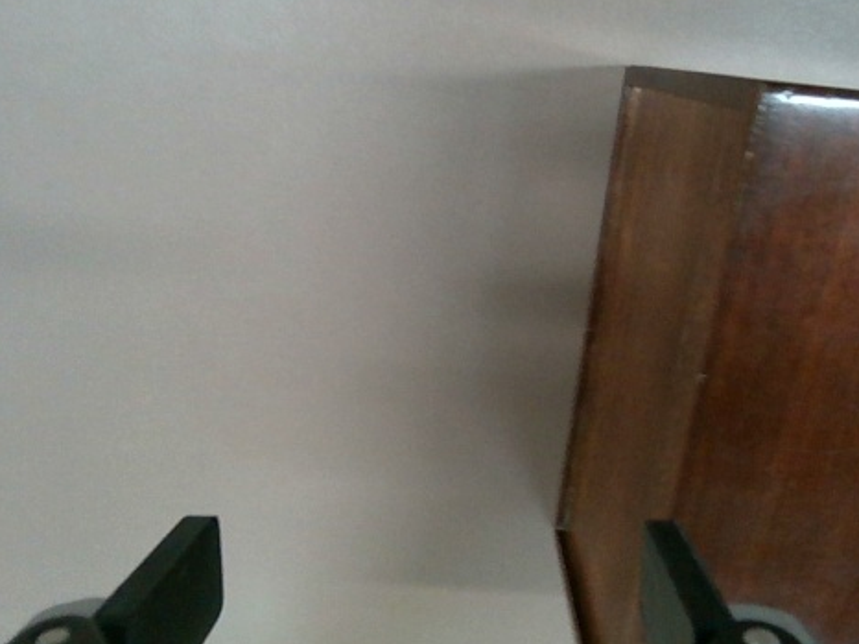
* **Euclidean distance to the box seen at (x=837, y=390) from fingertips:** 19.8 cm
